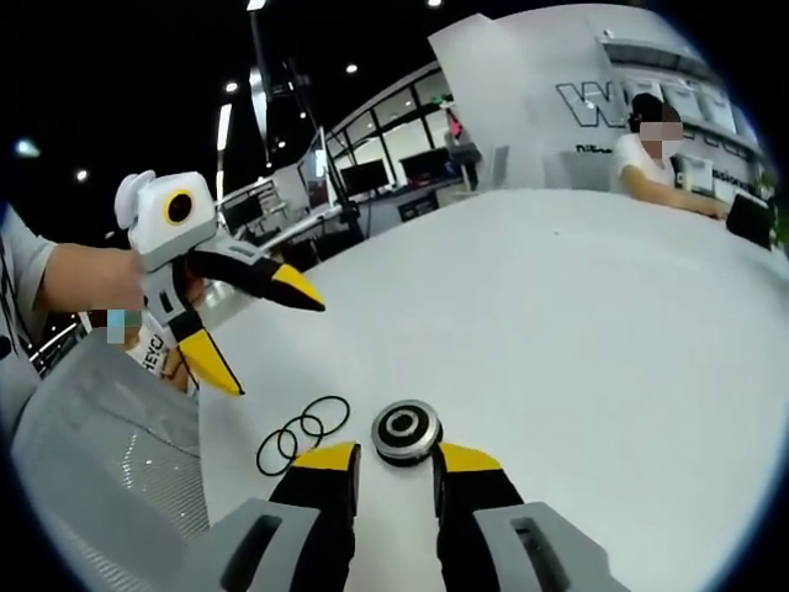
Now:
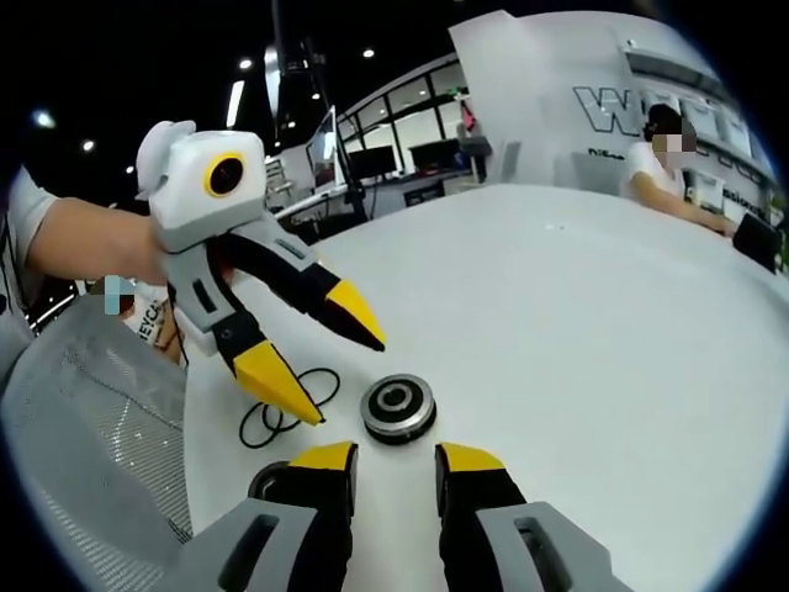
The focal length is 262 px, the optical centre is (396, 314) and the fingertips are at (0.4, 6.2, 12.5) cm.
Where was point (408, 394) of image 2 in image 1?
[415, 419]
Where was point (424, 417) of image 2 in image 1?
[431, 440]
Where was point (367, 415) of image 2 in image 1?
[378, 440]
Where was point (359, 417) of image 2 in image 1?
[370, 442]
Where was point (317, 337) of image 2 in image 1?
[324, 363]
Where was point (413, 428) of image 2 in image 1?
[421, 450]
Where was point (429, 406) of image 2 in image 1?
[435, 429]
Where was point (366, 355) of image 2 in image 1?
[373, 381]
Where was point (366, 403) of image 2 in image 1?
[376, 430]
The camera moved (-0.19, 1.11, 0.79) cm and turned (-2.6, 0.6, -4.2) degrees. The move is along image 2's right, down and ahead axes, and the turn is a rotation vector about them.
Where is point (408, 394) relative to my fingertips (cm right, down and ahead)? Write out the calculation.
In image 1: (415, 419)
Lens distortion: too large to triangulate
Estimated depth ≈ 14.1 cm
Right of the camera = (x − centre x) × depth / focal length = (408 − 396) × 14.1 / 262 = 0.6 cm
Down from the camera = (y − centre y) × depth / focal length = (394 − 314) × 14.1 / 262 = 4.3 cm
Offset = (right, down, depth) − fingertips = (0.6, 4.3, 14.1) − (0.4, 6.2, 12.5) = (0.2, -1.9, 1.6) cm
Would the fingertips close on that exact spot? no
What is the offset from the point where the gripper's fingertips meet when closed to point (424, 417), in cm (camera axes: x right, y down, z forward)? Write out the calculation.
In image 1: (431, 440)
Lens distortion: too large to triangulate
Estimated depth ≈ 13.1 cm
Right of the camera ≈ 1.5 cm
Down from the camera ≈ 5.4 cm
Offset = (right, down, depth) − fingertips = (1.5, 5.4, 13.1) − (0.4, 6.2, 12.5) = (1.1, -0.8, 0.6) cm
Would the fingertips close on that exact spot? maybe
